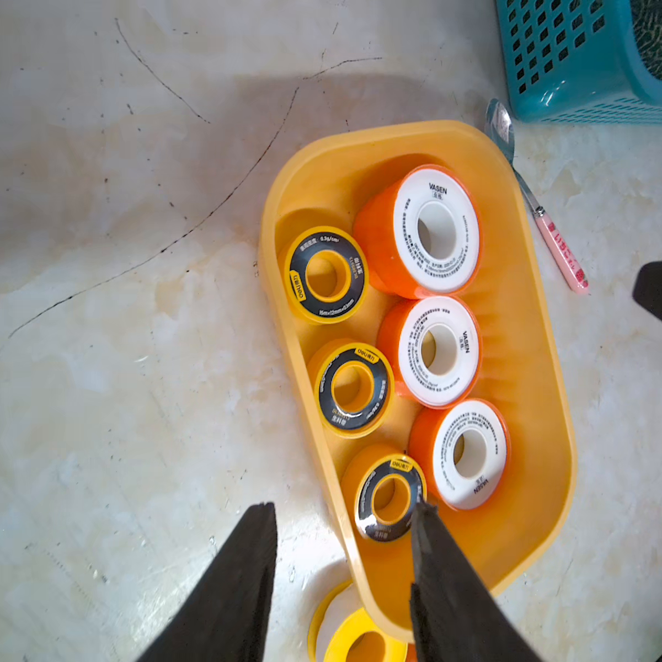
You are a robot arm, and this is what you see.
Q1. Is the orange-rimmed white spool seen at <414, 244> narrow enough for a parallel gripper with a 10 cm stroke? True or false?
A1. true

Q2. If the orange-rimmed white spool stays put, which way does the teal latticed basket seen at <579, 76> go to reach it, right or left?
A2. left

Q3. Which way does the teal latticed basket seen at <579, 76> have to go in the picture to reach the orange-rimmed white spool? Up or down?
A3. down

